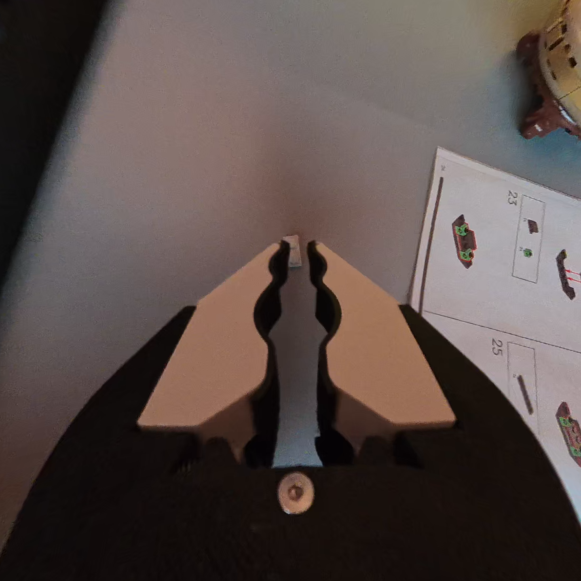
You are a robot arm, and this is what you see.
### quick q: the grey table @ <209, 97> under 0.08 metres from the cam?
No

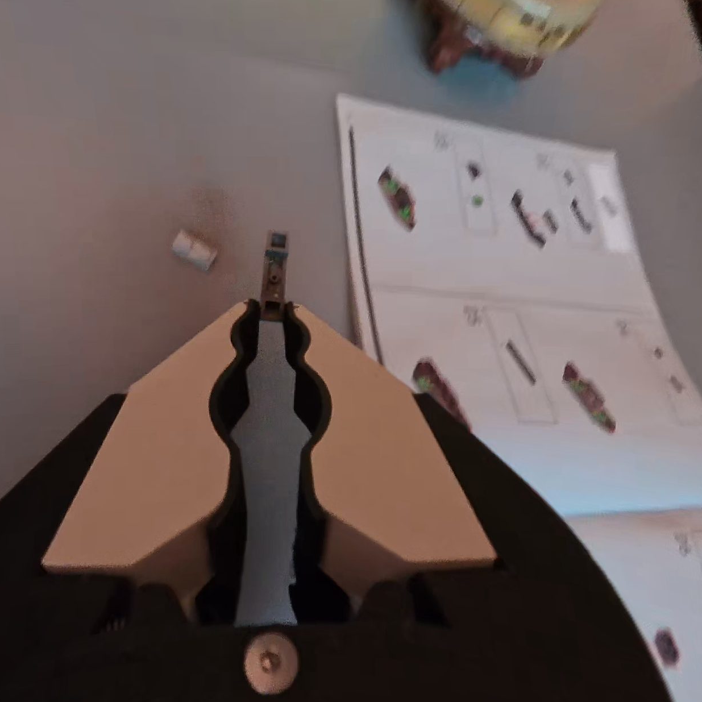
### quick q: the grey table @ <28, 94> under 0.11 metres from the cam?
No

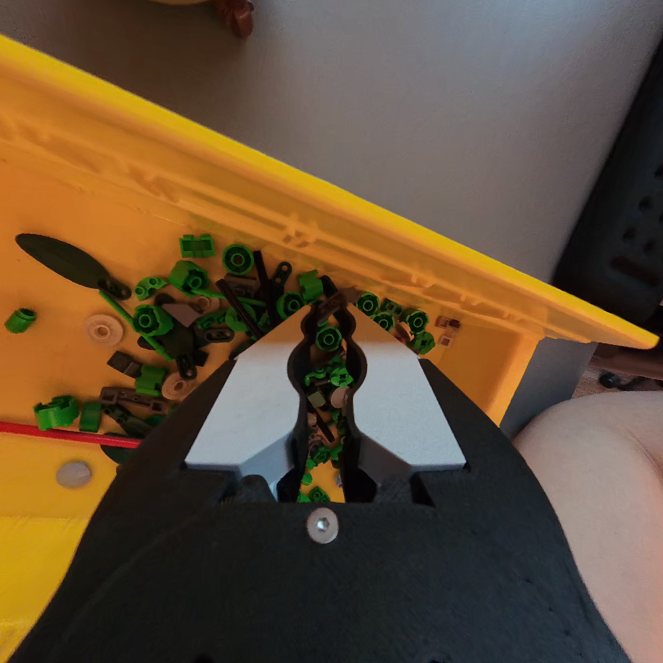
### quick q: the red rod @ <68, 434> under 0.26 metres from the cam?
Yes

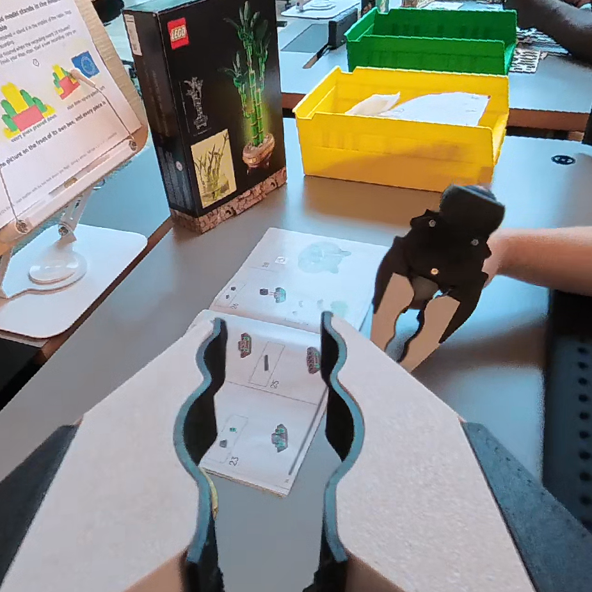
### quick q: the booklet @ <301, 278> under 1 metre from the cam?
Yes

